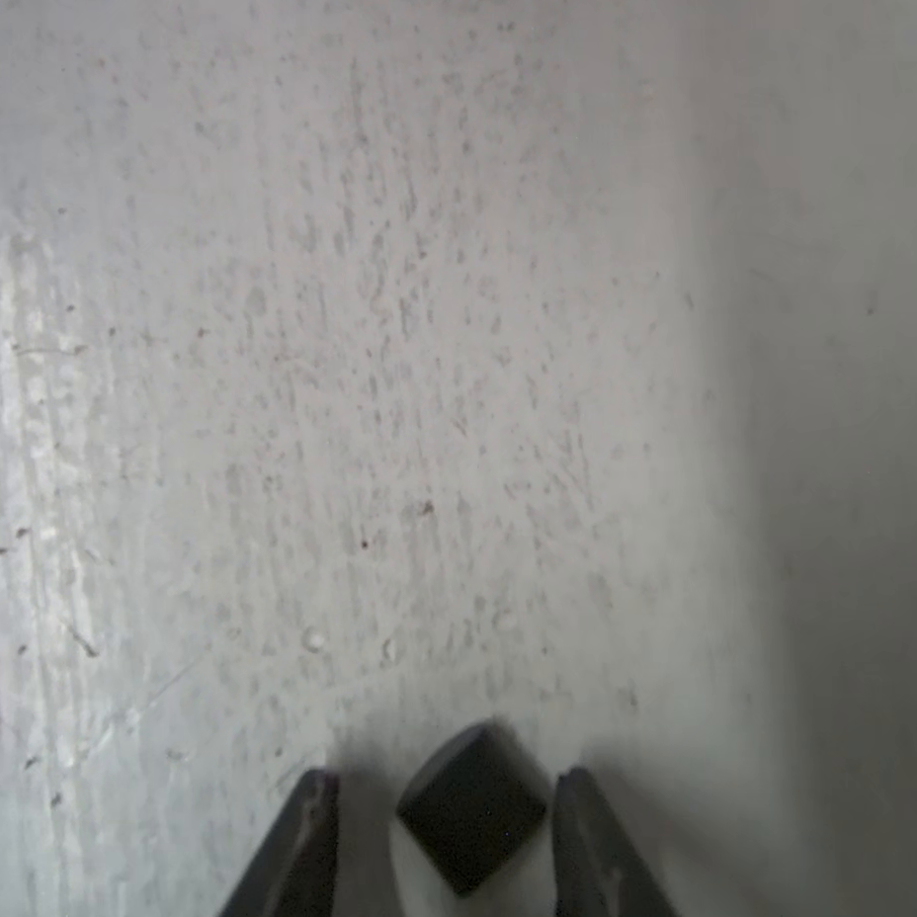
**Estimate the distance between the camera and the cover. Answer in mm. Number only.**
95

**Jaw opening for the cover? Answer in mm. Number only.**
20

